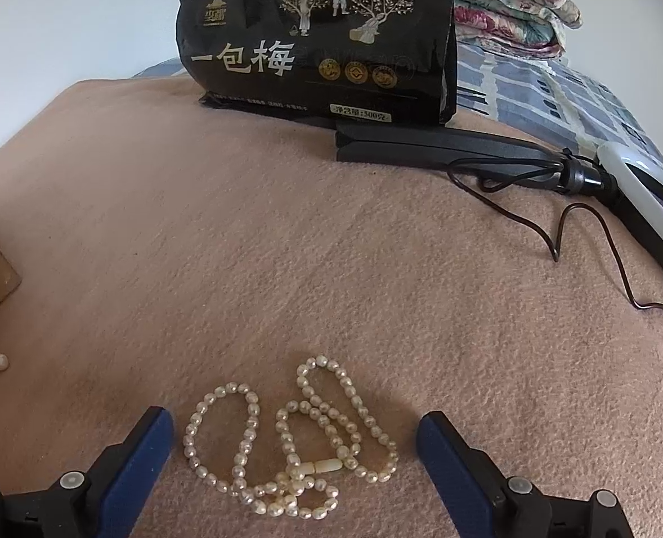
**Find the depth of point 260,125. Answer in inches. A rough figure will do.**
10 in

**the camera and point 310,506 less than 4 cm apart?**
no

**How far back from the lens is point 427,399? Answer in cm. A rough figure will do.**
12 cm

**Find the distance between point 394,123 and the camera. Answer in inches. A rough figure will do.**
8 in

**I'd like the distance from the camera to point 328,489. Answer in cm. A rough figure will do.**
9 cm

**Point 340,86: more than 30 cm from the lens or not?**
no

